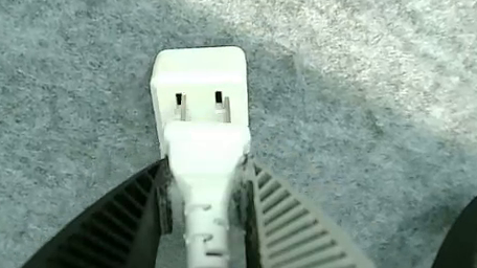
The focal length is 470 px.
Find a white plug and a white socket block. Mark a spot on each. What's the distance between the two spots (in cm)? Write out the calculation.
White plug: at (206, 156), depth ≈ 13.0 cm
White socket block: at (198, 72), depth ≈ 13.6 cm
Difference in the image plane ≈ 2.4 cm
Depth difference = 13.6 − 13.0 = 0.6 cm
Distance = √(difference in the image plane² + depth difference²) = √(2.4² + 0.6²) = 2.5 cm
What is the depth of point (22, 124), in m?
0.176
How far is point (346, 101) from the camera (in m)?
0.162
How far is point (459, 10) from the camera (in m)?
0.145
